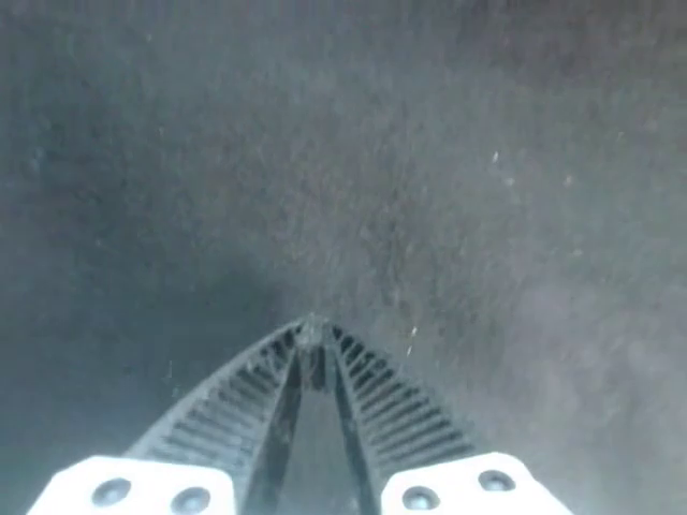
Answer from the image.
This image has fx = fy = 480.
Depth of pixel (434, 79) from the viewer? About 174 mm.
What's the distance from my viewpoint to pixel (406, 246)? About 166 mm.
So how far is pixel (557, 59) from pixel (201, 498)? About 178 mm.
